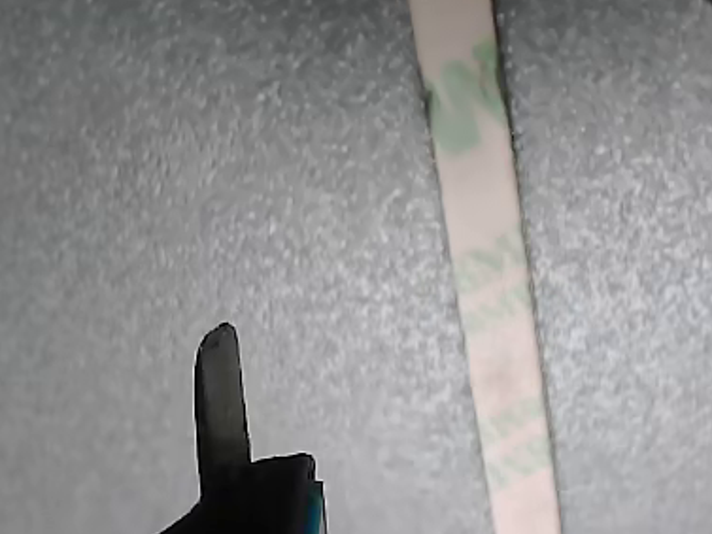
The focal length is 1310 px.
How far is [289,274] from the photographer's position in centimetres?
18.6

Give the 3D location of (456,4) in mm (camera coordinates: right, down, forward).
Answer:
(13, -34, 165)

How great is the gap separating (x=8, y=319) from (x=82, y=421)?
2.0 centimetres

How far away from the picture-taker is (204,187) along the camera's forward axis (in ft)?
0.595

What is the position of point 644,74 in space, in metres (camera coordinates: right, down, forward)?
(0.039, -0.026, 0.171)

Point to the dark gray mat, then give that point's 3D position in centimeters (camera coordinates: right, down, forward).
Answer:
(95, 146), at (-3.7, -1.7, 17.9)

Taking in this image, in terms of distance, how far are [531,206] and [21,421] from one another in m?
0.088

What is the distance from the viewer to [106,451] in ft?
0.665

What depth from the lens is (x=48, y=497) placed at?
20.8 centimetres

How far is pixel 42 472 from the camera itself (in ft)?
0.675

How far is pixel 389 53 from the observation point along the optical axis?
17.1cm

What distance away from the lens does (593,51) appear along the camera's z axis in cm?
17.0

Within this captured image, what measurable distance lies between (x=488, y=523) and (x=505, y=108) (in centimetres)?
7.0

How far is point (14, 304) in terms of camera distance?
19.2 cm
